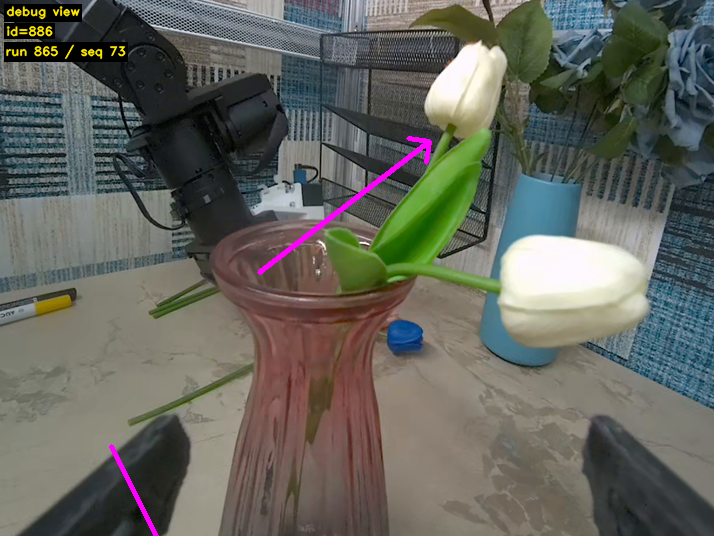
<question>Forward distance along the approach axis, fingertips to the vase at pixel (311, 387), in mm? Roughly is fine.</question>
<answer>69 mm</answer>
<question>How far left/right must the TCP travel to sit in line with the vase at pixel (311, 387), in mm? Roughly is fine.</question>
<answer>30 mm to the left</answer>
